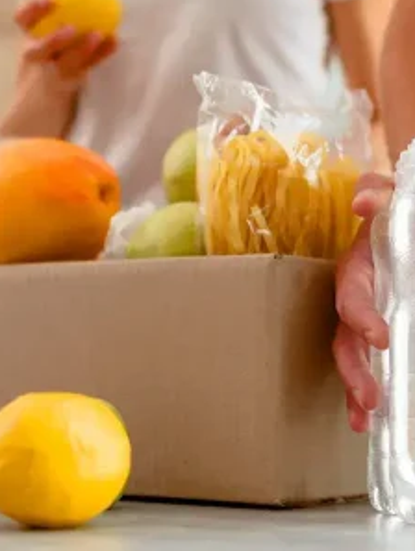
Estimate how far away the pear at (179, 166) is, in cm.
113.1
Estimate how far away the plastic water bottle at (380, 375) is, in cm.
95.1
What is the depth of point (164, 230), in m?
1.051
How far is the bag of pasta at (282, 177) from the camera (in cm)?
102.0
